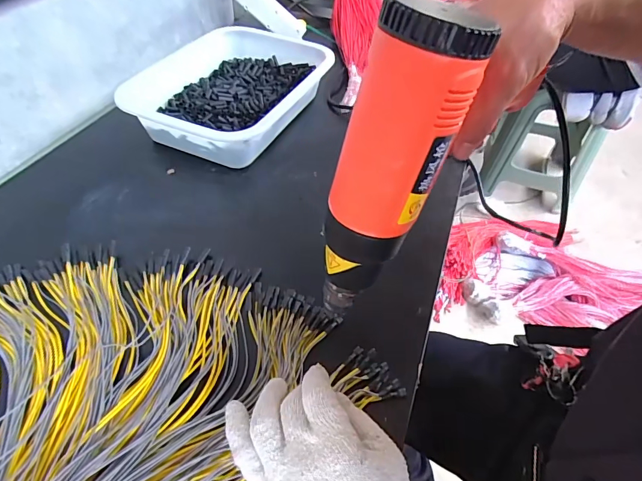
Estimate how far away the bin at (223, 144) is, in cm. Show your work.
Edge pixels: (114, 100), (334, 55)
Real span ≈ 37.0 cm
Apparent span = √((334 - 114)² + (100 - 55)²) = 225 px
Focal length ≈ 390 px
Distance from the camera = focal length · real span / apparent span = 390 · 37.0 / 225 = 64.1 cm
